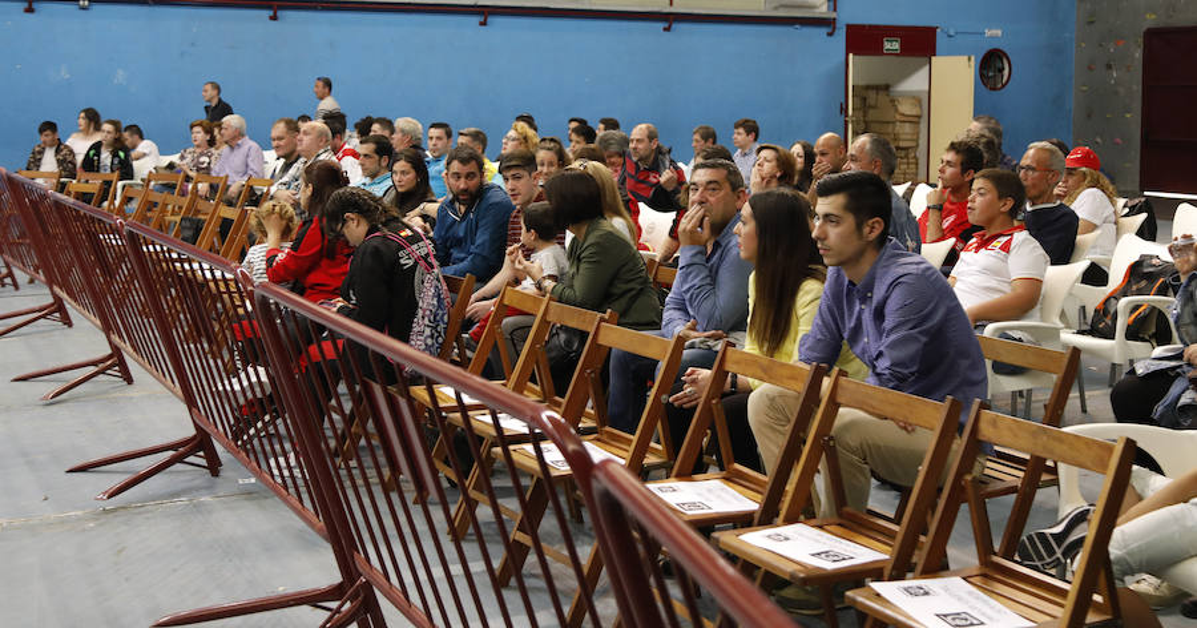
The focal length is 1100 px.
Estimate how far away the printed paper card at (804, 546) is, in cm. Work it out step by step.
Edge pixels: (739, 536), (888, 558)
Physical size ≈ 34.9 cm
Size in the image = √((888 − 739)² + (558 − 536)²) = 151 px
Distance from the camera = focal length × physical size ÷ size in the image = 1100 × 34.9 ÷ 151 = 254.2 cm
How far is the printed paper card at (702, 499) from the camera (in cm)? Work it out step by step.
Edge pixels: (647, 484), (758, 507)
Physical size ≈ 29.7 cm
Size in the image = √((758 − 647)² + (507 − 484)²) = 113 px
Distance from the camera = focal length × physical size ÷ size in the image = 1100 × 29.7 ÷ 113 = 289.1 cm
